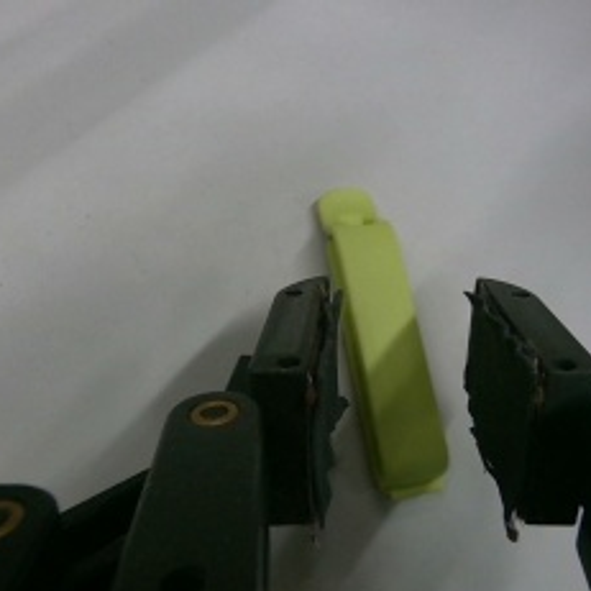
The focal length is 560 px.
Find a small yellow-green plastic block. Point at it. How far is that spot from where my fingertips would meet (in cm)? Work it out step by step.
Where the fingertips would meet: at (397, 344), depth ≈ 11.4 cm
Small yellow-green plastic block: at (382, 338), depth ≈ 10.7 cm
Forward = object depth - fingertip depth = 10.7 - 11.4 = -0.7 cm
Right of the fingertips ≈ -0.3 cm
Down from the fingertips ≈ -0.1 cm
Total distance = sqrt(forward^2 + right^2 + down^2) = sqrt((-0.7)^2 + (-0.3)^2 + (-0.1)^2) = 0.8 cm
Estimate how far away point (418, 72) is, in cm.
14.9
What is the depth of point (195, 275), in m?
0.12
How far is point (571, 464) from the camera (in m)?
0.07
